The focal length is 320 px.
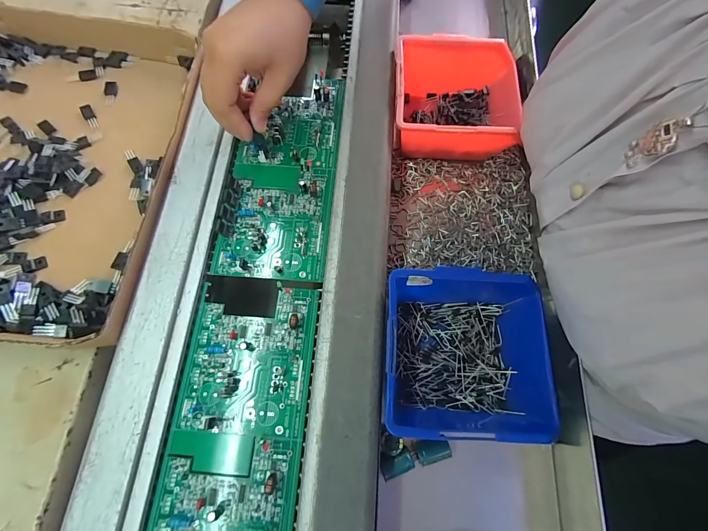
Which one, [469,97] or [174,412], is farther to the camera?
[469,97]

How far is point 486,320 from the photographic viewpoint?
295mm

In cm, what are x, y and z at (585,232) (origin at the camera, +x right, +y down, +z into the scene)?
(15.5, -2.2, 21.7)

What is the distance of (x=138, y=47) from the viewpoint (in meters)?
0.35

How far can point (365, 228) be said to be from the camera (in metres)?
0.27

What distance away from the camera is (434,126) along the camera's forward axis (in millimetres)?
304

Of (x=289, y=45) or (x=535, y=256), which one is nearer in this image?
(x=289, y=45)

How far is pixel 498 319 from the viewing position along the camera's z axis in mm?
297

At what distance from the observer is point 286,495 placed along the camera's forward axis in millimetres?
218

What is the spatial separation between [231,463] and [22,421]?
16.0cm

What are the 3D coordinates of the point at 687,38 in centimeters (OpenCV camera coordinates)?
(17.3, -11.7, 16.8)

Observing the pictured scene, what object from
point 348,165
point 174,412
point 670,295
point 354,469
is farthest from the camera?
point 348,165

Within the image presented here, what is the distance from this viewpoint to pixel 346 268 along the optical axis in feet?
0.84

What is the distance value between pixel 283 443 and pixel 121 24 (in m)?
0.43

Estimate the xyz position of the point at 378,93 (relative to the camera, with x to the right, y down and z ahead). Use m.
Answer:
(0.025, -0.174, 0.327)

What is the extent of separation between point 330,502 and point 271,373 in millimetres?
92

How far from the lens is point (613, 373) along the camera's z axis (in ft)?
0.73

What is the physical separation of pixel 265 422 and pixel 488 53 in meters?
0.41

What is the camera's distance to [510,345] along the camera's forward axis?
0.938ft

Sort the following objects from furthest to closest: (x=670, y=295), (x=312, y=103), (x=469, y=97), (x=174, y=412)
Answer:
(x=469, y=97) > (x=312, y=103) > (x=174, y=412) > (x=670, y=295)

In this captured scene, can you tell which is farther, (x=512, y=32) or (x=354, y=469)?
(x=512, y=32)

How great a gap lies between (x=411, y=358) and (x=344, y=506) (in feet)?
0.40

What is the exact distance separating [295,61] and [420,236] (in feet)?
0.63
